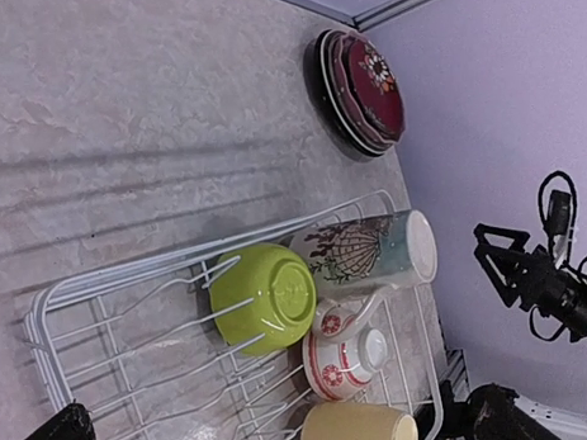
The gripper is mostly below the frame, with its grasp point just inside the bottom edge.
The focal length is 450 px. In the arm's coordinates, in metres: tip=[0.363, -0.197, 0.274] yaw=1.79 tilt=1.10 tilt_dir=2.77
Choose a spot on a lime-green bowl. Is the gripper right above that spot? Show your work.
Lime-green bowl: at (270, 275)
Spot straight below the gripper: (5, 378)
Gap right in the image ≈ 0.199 m
Gap up in the image ≈ 0.100 m
Image right, in the arm's axes = (cos(yaw), sin(yaw)) = (cos(1.79), sin(1.79)) = (-0.217, 0.976)
Image up, in the arm's axes = (-sin(yaw), cos(yaw)) = (-0.976, -0.217)
Move = gap right × image right + gap up × image up = 0.199 × (-0.217, 0.976) + 0.100 × (-0.976, -0.217) = (-0.141, 0.173) m
New position = tip + move = (0.363, -0.197) + (-0.141, 0.173) = (0.222, -0.024) m
Length of the move = √((-0.141)² + 0.173²) = 0.223 m
Lined up (within 0.02 m)? 0.223 ≥ 0.02, so no
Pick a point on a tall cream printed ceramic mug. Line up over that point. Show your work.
Tall cream printed ceramic mug: at (367, 258)
Spot straight below the gripper: (5, 378)
Gap right in the image ≈ 0.287 m
Gap up in the image ≈ 0.124 m
Image right, in the arm's axes = (cos(yaw), sin(yaw)) = (cos(1.79), sin(1.79)) = (-0.217, 0.976)
Image up, in the arm's axes = (-sin(yaw), cos(yaw)) = (-0.976, -0.217)
Move = gap right × image right + gap up × image up = 0.287 × (-0.217, 0.976) + 0.124 × (-0.976, -0.217) = (-0.183, 0.253) m
New position = tip + move = (0.363, -0.197) + (-0.183, 0.253) = (0.180, 0.056) m
Length of the move = √((-0.183)² + 0.253²) = 0.312 m
Lined up to begin with (within 0.02 m)? 0.312 ≥ 0.02, so no
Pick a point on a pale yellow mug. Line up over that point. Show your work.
Pale yellow mug: at (346, 438)
Spot straight below the gripper: (5, 378)
Gap right in the image ≈ 0.296 m
Gap up in the image ≈ -0.052 m
Image right, in the arm's axes = (cos(yaw), sin(yaw)) = (cos(1.79), sin(1.79)) = (-0.217, 0.976)
Image up, in the arm's axes = (-sin(yaw), cos(yaw)) = (-0.976, -0.217)
Move = gap right × image right + gap up × image up = 0.296 × (-0.217, 0.976) + (-0.052) × (-0.976, -0.217) = (-0.013, 0.300) m
New position = tip + move = (0.363, -0.197) + (-0.013, 0.300) = (0.350, 0.103) m
Length of the move = √((-0.013)² + 0.300²) = 0.300 m
Lined up to begin with (within 0.02 m)? 0.300 ≥ 0.02, so no
